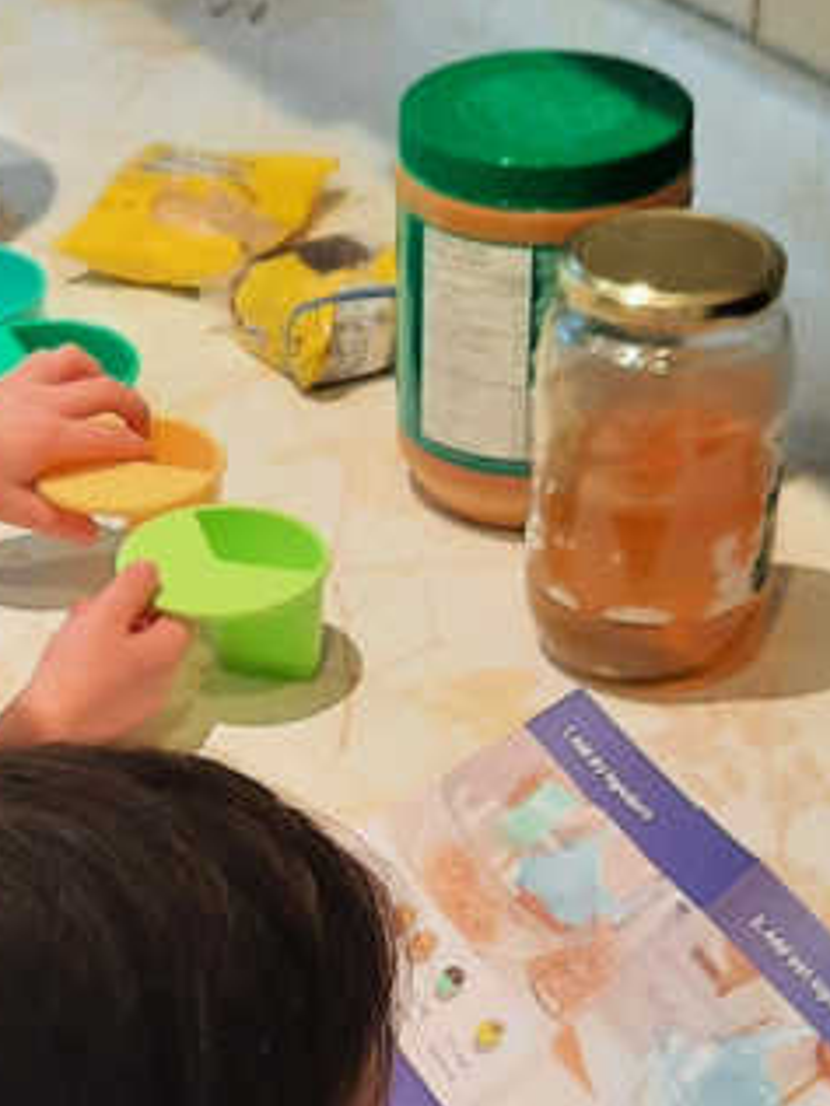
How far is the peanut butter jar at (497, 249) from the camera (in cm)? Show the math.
Edge pixels: (518, 51), (518, 530)
True size ≈ 21.1 cm
Size in pixels = 530 - 51 = 479 px
Focal length ≈ 2560 px
Depth = focal length * true size / size in pixels = 2560 * 21.1 / 479 = 112.8 cm
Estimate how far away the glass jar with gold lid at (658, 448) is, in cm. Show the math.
Edge pixels: (682, 209), (640, 690)
True size ≈ 20.1 cm
Size in pixels = sqrt((682 - 640)^2 + (690 - 209)^2) = 483 px
Depth = focal length * true size / size in pixels = 2560 * 20.1 / 483 = 106.5 cm
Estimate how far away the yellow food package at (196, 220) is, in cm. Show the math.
Edge pixels: (78, 217), (313, 226)
True size ≈ 13.2 cm
Size in pixels = sqrt((313 - 78)^2 + (226 - 217)^2) = 235 px
Depth = focal length * true size / size in pixels = 2560 * 13.2 / 235 = 143.8 cm
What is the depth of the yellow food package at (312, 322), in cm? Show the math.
Edge pixels: (227, 309), (396, 309)
True size ≈ 8.7 cm
Size in pixels = 396 - 227 = 169 px
Depth = focal length * true size / size in pixels = 2560 * 8.7 / 169 = 131.8 cm
